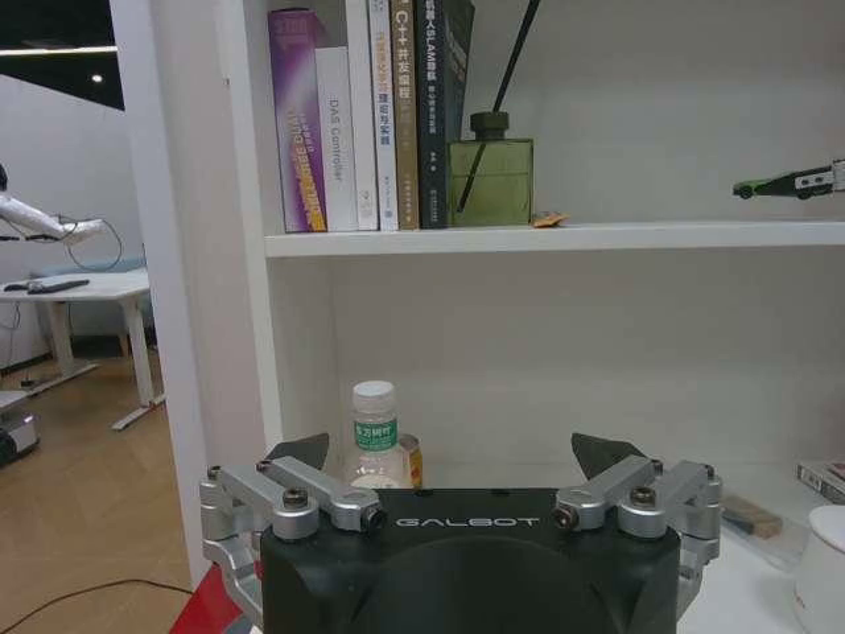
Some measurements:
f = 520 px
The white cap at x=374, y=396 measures 4 cm across.
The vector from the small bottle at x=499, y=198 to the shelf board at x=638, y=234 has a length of 16 cm.
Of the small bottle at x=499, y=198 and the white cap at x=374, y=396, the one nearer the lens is the white cap.
